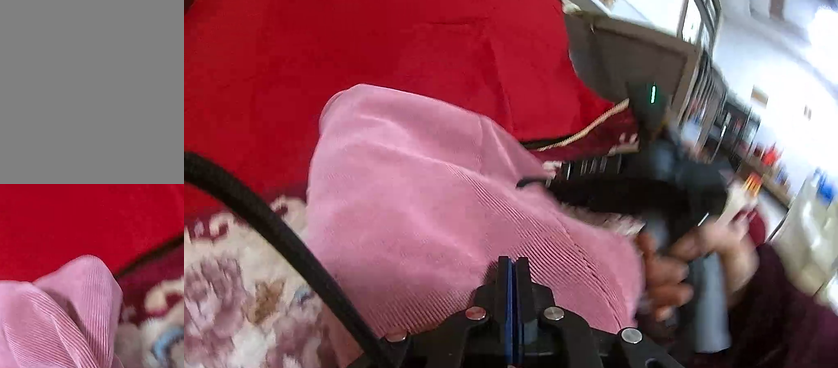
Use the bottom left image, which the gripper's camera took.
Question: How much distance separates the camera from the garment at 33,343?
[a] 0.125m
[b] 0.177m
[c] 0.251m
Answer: a

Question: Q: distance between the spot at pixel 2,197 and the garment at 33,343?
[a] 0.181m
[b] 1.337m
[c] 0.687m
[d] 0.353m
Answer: d

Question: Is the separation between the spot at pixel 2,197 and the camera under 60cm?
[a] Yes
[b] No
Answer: a

